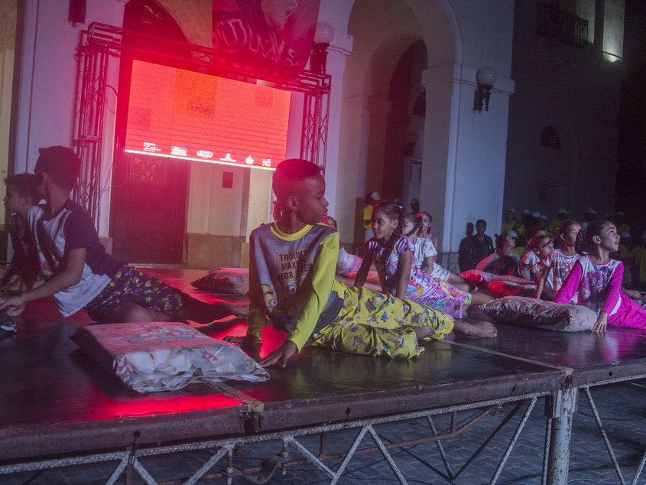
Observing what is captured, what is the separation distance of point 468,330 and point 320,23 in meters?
7.04

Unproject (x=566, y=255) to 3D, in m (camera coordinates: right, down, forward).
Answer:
(2.74, 0.15, 6.91)

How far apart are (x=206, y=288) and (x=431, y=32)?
24.5 ft

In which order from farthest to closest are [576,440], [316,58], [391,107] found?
[391,107] > [316,58] > [576,440]

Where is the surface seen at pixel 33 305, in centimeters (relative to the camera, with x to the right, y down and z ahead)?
(-237, 52, 526)

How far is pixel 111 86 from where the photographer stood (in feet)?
28.5

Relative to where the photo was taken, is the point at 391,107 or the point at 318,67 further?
the point at 391,107

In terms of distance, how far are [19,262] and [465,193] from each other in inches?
344

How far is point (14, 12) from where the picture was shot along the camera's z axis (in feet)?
41.5

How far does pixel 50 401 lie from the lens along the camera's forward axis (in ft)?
7.64

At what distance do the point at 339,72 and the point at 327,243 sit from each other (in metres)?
7.90

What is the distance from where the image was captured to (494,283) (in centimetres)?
860

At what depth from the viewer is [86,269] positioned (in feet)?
14.0

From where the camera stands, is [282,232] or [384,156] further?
[384,156]

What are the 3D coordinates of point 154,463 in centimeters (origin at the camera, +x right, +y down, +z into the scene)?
(-106, 140, 403)

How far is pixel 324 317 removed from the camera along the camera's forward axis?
138 inches

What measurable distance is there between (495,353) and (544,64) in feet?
47.4

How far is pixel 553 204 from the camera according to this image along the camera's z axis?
56.7 feet

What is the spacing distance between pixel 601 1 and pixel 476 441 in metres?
16.7

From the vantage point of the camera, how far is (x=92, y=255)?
430cm

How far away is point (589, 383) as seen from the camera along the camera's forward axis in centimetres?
339

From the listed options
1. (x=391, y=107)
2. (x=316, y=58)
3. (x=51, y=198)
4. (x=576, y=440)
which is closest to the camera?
(x=51, y=198)
